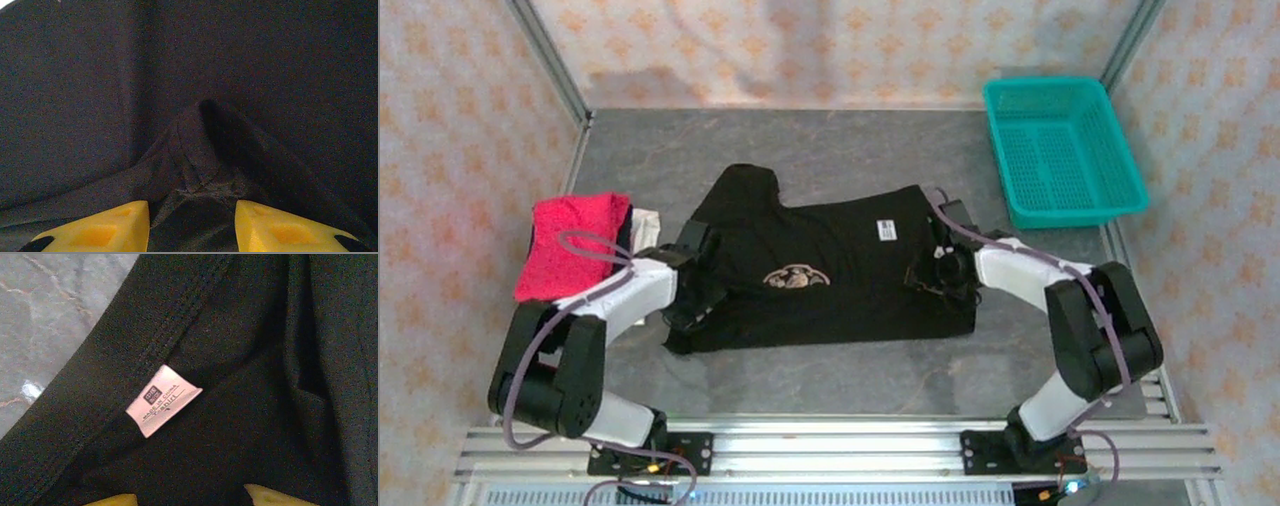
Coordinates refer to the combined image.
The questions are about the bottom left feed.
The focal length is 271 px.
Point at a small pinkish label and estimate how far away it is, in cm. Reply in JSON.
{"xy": [163, 401], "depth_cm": 8.7}
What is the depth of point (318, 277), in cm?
8.3
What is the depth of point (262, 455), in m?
0.10
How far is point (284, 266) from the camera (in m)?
0.09
